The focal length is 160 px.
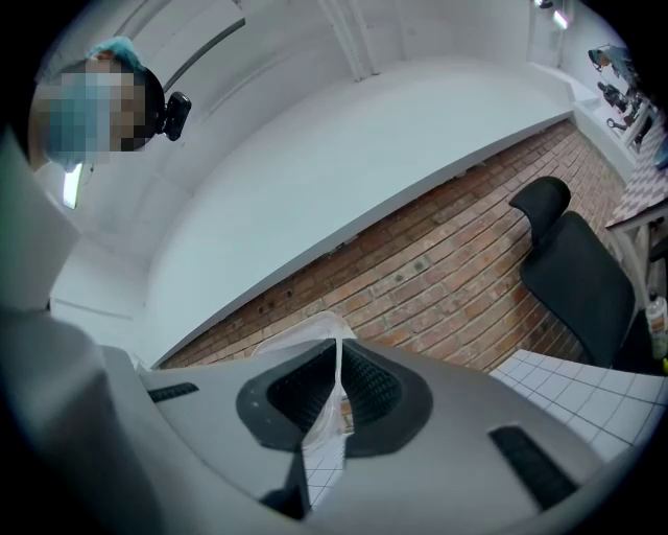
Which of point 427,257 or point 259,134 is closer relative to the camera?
point 427,257

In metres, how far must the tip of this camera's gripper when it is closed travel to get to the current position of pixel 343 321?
0.505

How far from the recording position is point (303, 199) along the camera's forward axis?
0.657 metres

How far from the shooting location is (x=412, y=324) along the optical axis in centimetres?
49.3

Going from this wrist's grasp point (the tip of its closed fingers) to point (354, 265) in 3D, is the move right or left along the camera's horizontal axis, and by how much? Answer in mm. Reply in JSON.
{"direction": "right", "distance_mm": 75}

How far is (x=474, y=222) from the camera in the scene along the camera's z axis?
0.500 meters

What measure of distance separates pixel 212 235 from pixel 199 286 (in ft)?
1.156

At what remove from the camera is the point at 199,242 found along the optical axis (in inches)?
38.04

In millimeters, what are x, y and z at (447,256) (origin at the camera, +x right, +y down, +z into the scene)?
(403, -27, 512)

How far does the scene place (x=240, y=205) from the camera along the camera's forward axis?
86.2 centimetres

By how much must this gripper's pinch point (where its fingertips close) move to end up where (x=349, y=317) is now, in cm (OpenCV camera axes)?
(5.2, 15.0, 47.5)

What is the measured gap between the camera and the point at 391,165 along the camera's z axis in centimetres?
54.3

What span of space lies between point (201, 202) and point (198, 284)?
3.186 feet

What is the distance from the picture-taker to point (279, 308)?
705 millimetres

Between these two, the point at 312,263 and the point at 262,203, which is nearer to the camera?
the point at 312,263

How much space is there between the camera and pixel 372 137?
0.634m

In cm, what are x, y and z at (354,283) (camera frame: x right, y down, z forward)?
(6.6, 7.8, 61.3)

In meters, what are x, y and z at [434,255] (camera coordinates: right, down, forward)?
(0.360, -0.031, 0.530)

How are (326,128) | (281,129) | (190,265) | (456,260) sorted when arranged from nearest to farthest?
(456,260), (326,128), (190,265), (281,129)

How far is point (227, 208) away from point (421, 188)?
1157mm

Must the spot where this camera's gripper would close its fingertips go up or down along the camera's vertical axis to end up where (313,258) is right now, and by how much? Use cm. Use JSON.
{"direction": "up", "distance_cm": 7.5}

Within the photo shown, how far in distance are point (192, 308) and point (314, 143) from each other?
50.00 inches

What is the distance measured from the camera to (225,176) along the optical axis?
116.0 cm

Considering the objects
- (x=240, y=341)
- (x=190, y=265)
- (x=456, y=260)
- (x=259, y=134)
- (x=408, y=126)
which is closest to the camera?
(x=456, y=260)

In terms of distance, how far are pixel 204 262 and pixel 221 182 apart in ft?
2.676

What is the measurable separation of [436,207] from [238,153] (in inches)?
71.35

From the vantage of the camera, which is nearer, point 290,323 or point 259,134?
point 290,323
